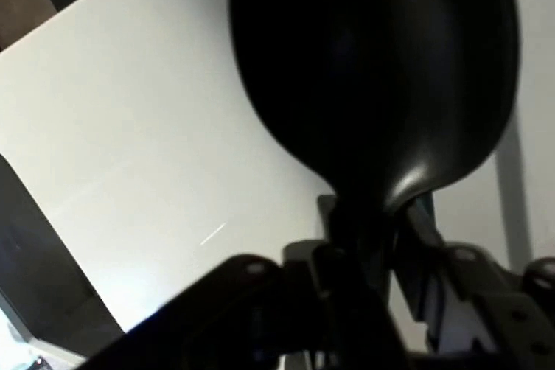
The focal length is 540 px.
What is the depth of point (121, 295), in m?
0.656
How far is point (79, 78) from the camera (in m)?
0.421
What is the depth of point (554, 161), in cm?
22.0
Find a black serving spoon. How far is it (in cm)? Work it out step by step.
Position in the image: (373, 9)
Endpoints: (237, 64), (517, 64)
Size in the image = 517 - 237 = 280 px
Real size ~ 7.3 cm
Depth = focal length * real size / size in the image = 540 * 7.3 / 280 = 14.1 cm
